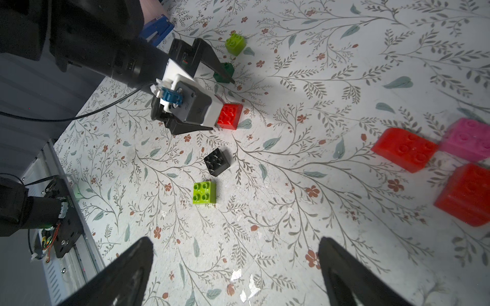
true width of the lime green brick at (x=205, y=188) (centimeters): 3.6
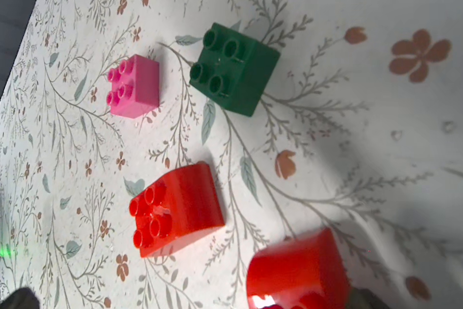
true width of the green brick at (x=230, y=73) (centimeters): 3.5
